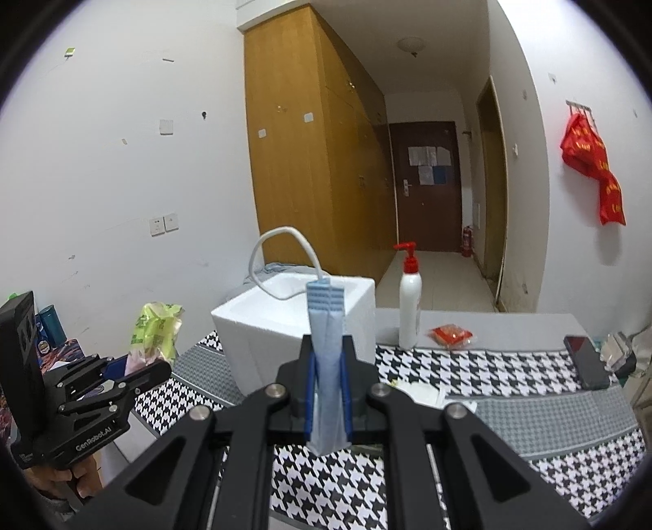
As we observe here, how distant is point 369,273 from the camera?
2.348 meters

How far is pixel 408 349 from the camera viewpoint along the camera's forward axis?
44.4cm

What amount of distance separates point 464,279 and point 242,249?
232.9 cm

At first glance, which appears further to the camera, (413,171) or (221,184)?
(413,171)

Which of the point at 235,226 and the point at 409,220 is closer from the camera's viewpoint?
the point at 235,226

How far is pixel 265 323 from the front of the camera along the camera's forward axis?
27.6 centimetres

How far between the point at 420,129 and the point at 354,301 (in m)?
3.833

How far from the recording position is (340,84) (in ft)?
4.918

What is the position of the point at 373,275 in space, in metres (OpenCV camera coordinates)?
(0.469, -0.021, 2.461)

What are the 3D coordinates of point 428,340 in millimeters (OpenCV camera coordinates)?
(206, 126, 462)

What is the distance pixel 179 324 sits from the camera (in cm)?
19.5

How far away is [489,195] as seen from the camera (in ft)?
7.120

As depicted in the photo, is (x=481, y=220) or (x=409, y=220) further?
(x=409, y=220)

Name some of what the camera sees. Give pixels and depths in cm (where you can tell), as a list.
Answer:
- small red packet (451, 334): 43.0 cm
- folded blue face mask (327, 350): 10.3 cm
- dark phone (587, 360)
- table (509, 412): 25.0 cm

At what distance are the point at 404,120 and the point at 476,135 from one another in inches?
49.55

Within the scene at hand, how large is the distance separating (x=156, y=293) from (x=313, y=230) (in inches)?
39.87

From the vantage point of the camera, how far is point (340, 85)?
1.488 meters

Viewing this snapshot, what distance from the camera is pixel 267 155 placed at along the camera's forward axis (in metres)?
1.510
